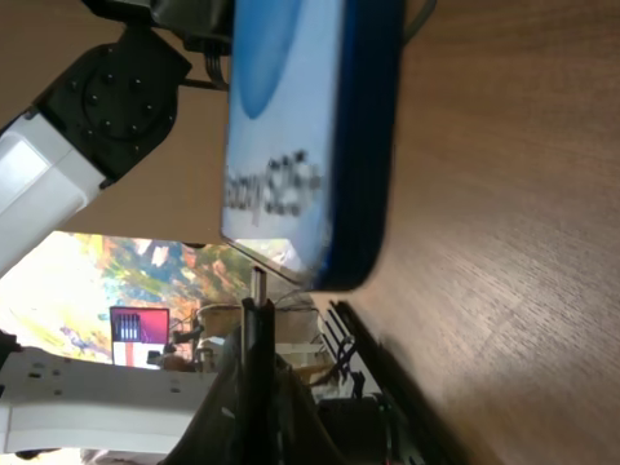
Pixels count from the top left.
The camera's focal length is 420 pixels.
- Which one is more distant from the lens: the surface at [574, 79] or the surface at [253, 129]?
- the surface at [574, 79]
- Is the surface at [587, 142] further back in the scene than the surface at [123, 70]? Answer yes or no.
- yes
- What distance is the surface at [585, 132] from the camera at, in cm? Roughly is fine.
- ~27cm
- How far is the surface at [554, 300] from where the picture was taken, in cm? Roughly is fine.
- ~29cm
- What's the camera depth reading for the surface at [541, 377], in cm? Roughly is fine.
- ~29cm
- Can you estimate how far the surface at [574, 79] is from the surface at [585, 132], in cm? Roughly is fine.
- ~4cm
